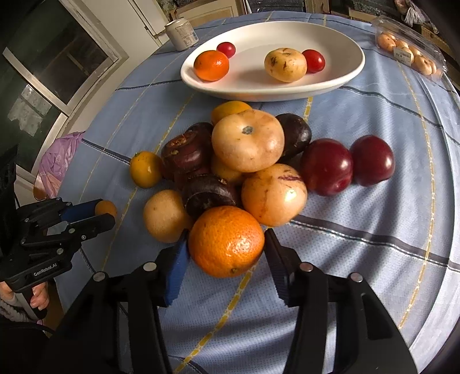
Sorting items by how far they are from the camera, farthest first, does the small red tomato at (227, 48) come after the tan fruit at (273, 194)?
No.
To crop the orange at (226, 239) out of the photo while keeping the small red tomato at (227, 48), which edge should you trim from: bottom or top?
Bottom.
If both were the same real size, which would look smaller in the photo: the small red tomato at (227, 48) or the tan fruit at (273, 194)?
The small red tomato.
